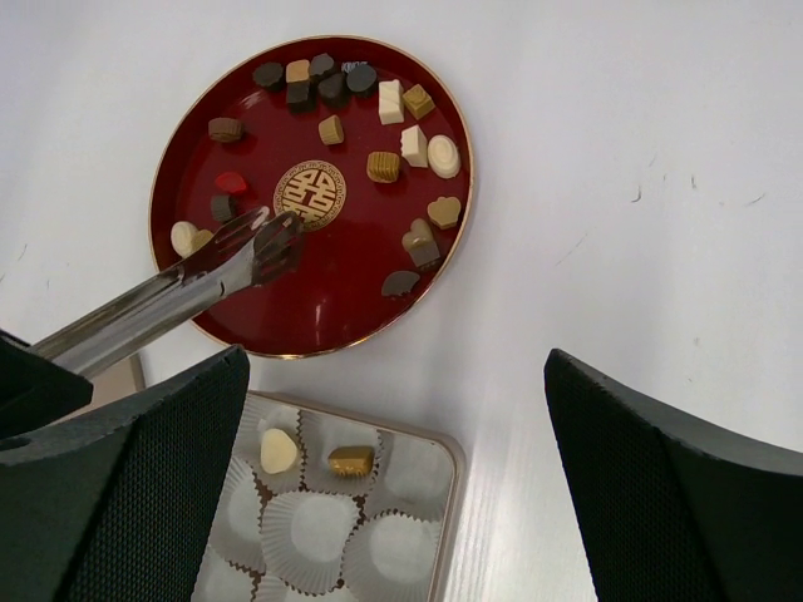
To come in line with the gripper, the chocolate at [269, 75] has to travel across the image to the right.
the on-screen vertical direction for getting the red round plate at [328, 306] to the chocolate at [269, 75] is up
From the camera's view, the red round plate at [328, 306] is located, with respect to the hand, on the left.
